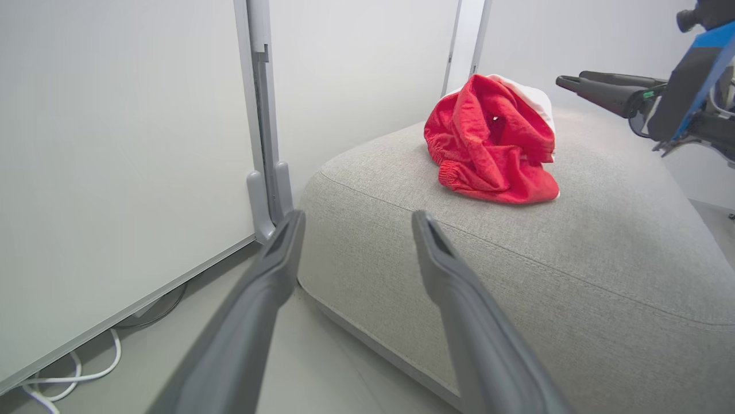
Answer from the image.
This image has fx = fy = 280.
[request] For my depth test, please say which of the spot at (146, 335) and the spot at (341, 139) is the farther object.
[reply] spot at (341, 139)
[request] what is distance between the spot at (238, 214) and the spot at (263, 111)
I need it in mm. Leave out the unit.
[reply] 240
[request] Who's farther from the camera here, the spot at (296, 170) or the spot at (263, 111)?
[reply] spot at (296, 170)
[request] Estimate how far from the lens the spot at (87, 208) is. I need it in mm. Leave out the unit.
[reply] 401
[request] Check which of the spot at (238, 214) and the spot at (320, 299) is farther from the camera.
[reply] spot at (238, 214)
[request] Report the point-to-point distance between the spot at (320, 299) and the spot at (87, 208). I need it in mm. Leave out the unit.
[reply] 383
